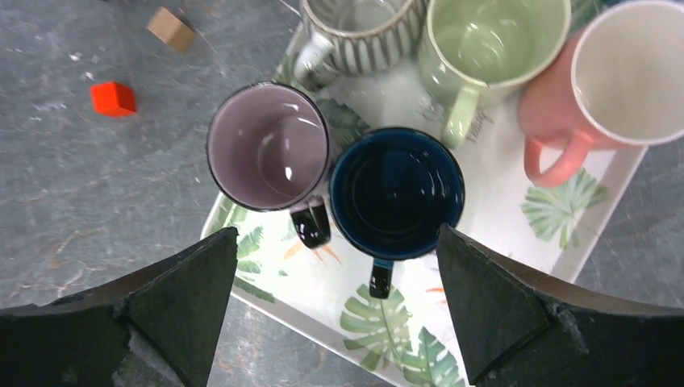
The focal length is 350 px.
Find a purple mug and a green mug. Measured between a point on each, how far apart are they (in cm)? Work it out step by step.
Purple mug: at (272, 148), depth ≈ 31.8 cm
Green mug: at (492, 40), depth ≈ 30.1 cm
Gap in the image plane ≈ 21.5 cm
Depth gap = 31.8 − 30.1 = 1.7 cm
Total distance = √(gap in the image plane² + depth gap²) = √(21.5² + 1.7²) = 21.6 cm
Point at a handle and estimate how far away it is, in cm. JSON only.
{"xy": [556, 175], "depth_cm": 21.5}
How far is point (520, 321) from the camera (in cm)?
8.0
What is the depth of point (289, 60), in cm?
31.3
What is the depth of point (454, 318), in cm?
12.7
